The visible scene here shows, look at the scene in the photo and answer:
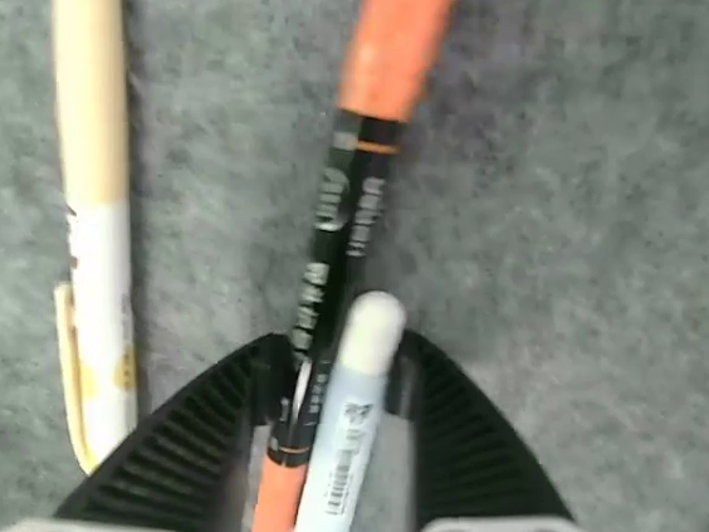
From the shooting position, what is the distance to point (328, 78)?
4.17 inches

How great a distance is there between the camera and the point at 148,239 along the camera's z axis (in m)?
0.117

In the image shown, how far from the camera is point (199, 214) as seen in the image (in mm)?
115

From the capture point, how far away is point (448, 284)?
0.385ft

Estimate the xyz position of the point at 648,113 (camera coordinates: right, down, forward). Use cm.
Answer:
(5.4, -2.8, 10.6)

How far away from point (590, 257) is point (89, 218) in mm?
98

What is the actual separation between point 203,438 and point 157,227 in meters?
0.045

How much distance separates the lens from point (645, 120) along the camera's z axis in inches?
4.17

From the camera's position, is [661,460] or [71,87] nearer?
[71,87]

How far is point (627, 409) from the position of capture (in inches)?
4.89

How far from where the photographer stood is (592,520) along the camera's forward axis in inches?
5.27

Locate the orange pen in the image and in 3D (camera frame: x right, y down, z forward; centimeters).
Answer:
(400, 29), at (0.7, -3.7, 8.8)

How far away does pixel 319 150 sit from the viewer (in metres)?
0.110

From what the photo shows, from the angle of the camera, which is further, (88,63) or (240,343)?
(240,343)

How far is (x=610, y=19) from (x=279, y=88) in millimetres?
61

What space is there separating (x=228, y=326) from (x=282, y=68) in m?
0.054

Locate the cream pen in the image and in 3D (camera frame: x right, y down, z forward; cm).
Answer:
[93, 151], at (-4.8, -2.1, 10.5)

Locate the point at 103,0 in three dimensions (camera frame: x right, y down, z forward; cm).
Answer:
(-4.3, -4.6, 9.8)
